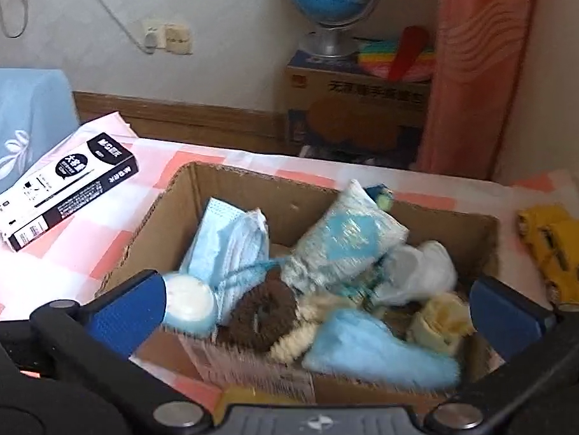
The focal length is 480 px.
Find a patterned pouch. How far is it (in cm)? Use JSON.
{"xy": [349, 234], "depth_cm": 27.6}
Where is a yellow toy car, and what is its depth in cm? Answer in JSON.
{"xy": [565, 247], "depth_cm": 32.3}
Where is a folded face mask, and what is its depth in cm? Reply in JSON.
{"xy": [228, 234], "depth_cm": 32.0}
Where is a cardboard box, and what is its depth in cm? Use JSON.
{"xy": [308, 380], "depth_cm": 22.5}
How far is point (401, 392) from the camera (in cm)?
21.3
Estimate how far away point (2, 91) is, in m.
0.752
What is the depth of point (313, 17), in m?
1.026
